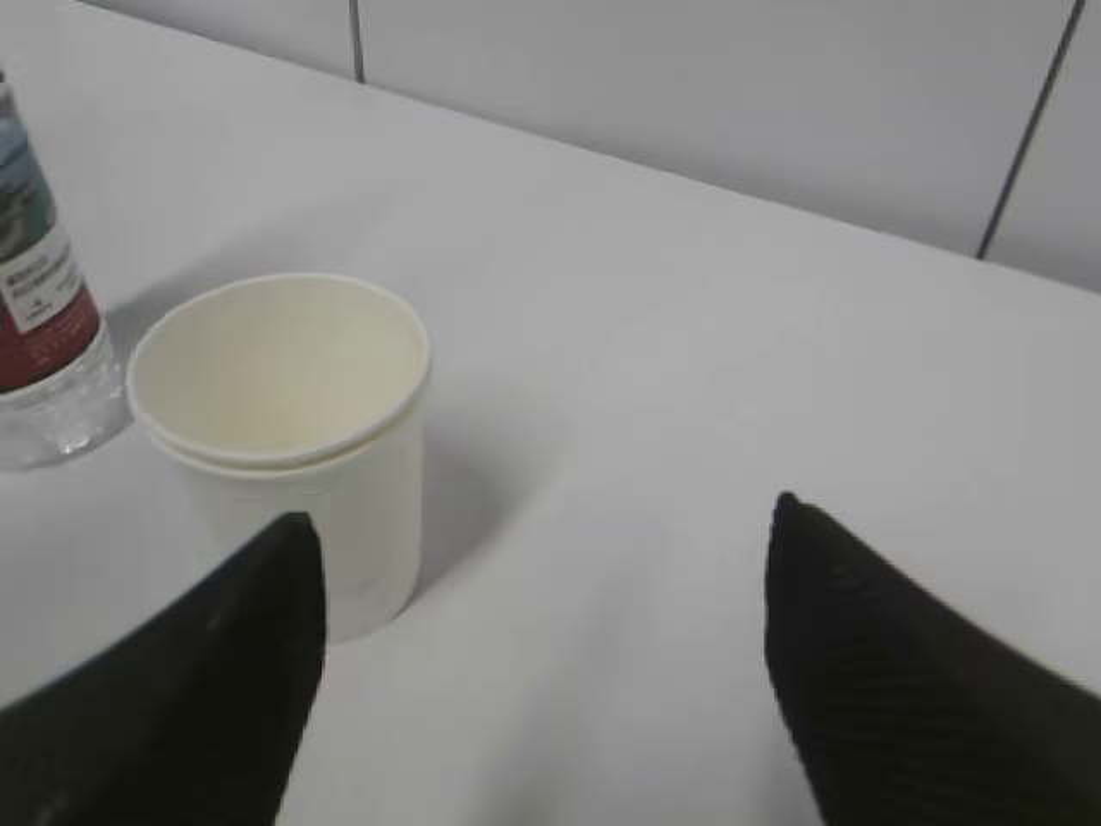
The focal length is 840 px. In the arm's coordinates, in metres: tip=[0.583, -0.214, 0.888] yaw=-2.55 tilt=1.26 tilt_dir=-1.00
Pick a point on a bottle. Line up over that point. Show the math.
Bottle: pixel (43, 327)
Going straight down, the gripper lands: below the picture
Offset right in the picture ≈ -0.150 m
Offset up in the picture ≈ 0.142 m
Picture right, in the arm's axes = (cos(yaw), sin(yaw)) = (cos(-2.55), sin(-2.55)) = (-0.830, -0.558)
Picture up, in the arm's axes = (-sin(yaw), cos(yaw)) = (0.558, -0.830)
Move = offset right * picture right + offset up * picture up = -0.150 * (-0.830, -0.558) + 0.142 * (0.558, -0.830) = (0.204, -0.034) m
Target = tip + move = (0.583, -0.214) + (0.204, -0.034) = (0.787, -0.248) m
Distance to move = sqrt(0.204^2 + (-0.034)^2) = 0.207 m
Lined up already (within 0.02 m)? 0.207 >= 0.02, so no
